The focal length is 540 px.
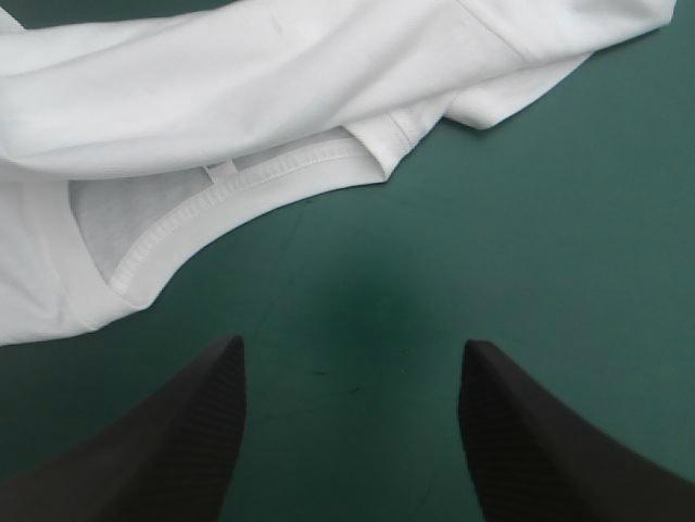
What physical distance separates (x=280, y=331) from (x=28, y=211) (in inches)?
5.54

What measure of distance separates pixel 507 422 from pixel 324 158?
0.208 m

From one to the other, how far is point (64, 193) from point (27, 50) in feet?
0.237

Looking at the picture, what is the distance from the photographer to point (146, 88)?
26.0cm

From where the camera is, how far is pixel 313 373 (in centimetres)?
27.8

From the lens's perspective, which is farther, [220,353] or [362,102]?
[362,102]

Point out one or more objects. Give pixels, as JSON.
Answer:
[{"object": "stitched neckline band", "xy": [273, 175]}]

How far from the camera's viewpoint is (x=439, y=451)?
0.896ft

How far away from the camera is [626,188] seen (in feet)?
0.915

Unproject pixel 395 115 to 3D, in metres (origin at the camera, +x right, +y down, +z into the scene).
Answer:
(0.026, -0.063, 0.283)

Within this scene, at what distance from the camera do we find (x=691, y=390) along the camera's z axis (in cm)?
27.0

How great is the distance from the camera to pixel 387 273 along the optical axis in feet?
0.919

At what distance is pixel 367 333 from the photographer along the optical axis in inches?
10.97

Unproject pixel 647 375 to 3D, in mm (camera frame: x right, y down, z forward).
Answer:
(151, 70, 272)

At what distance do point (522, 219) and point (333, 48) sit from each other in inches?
5.26

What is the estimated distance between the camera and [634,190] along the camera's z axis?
27.9 centimetres

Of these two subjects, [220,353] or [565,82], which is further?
[565,82]
